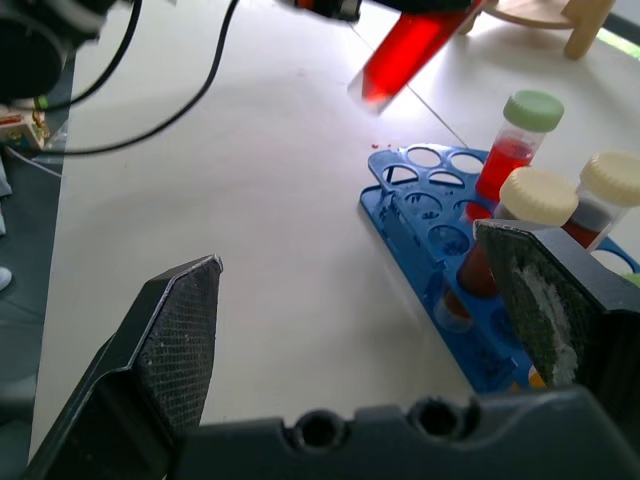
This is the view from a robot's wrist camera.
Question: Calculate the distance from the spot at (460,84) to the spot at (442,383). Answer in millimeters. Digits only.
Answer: 419

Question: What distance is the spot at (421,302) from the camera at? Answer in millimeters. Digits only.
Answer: 287

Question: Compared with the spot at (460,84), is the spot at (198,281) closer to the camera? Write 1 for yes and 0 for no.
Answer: 1

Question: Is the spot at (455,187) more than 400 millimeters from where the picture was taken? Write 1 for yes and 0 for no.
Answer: 0

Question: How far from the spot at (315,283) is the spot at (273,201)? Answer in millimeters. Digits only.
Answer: 89

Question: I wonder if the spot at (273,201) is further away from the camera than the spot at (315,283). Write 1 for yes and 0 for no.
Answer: 1

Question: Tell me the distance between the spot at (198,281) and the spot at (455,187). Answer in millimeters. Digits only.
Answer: 263

